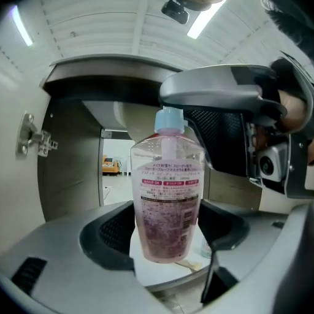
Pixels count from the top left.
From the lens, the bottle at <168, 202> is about 0.076m away.
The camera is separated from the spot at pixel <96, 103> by 0.263m.
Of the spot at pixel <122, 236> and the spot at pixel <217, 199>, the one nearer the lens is the spot at pixel <122, 236>.
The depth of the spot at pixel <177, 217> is 0.077m.
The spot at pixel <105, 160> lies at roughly 3.478m from the camera.
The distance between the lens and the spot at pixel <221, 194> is 0.506m.
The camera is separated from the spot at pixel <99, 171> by 0.469m.
